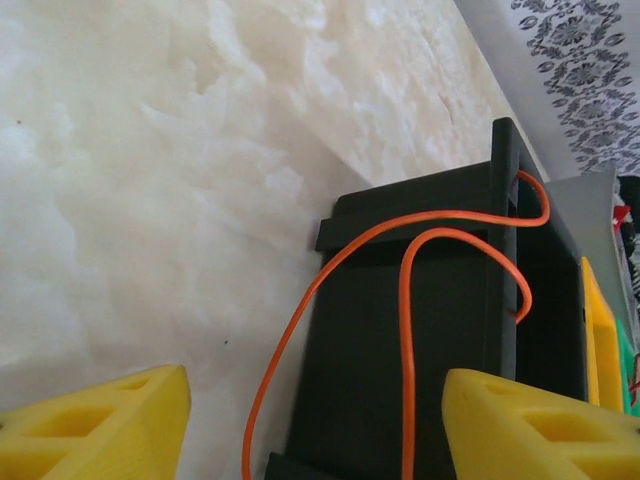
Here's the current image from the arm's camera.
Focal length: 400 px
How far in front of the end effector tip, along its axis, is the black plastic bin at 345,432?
1.6 cm.
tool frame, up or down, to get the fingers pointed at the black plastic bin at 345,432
Down.
